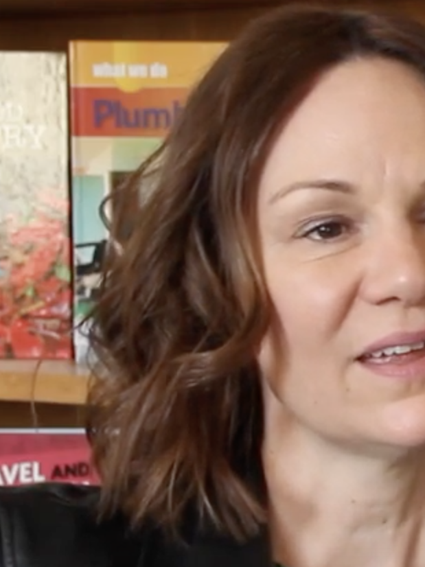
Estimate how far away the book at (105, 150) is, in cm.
159.8
